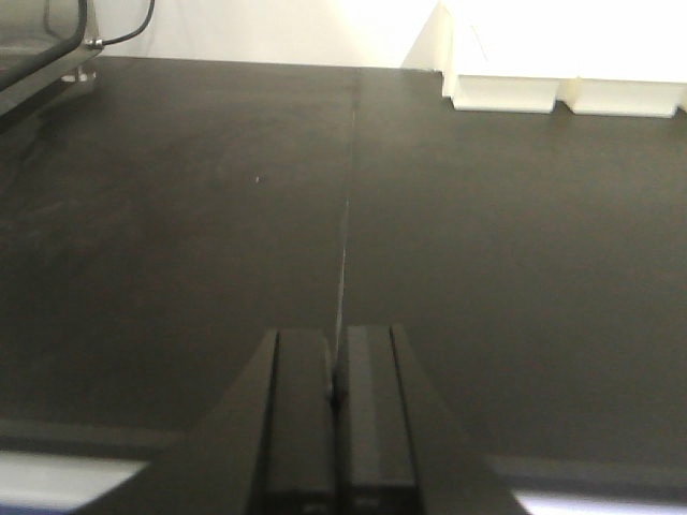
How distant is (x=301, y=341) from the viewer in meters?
0.106

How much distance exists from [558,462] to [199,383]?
0.636 feet

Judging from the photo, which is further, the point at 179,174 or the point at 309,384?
the point at 179,174

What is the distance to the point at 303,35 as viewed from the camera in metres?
0.882

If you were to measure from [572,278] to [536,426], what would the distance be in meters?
0.155

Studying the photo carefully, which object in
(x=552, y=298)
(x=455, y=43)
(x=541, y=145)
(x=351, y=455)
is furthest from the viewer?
(x=455, y=43)

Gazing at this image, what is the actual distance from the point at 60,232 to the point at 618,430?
41.2 cm

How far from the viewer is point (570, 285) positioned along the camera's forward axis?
39.6 cm

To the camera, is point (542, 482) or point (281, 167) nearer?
point (542, 482)

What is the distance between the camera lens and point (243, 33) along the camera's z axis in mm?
887

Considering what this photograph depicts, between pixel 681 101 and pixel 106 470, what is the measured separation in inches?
29.72

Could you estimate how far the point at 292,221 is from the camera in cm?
45.6

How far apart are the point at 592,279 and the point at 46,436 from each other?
0.374 metres

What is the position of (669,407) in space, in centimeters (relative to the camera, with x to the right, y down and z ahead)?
(19.2, 9.9, 30.2)

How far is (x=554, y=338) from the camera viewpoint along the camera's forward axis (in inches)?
13.65

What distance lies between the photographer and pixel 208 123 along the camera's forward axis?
0.655m

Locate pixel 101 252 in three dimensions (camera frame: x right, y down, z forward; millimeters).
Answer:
(-176, 14, 405)

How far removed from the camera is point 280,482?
0.240ft

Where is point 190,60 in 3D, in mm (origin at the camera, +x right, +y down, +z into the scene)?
(-237, -292, 891)

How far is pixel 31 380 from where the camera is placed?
29.7 centimetres

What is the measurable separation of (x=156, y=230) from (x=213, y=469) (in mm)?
393

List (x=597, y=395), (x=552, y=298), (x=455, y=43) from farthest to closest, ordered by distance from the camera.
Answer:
(x=455, y=43) > (x=552, y=298) > (x=597, y=395)

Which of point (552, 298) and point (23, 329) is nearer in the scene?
point (23, 329)
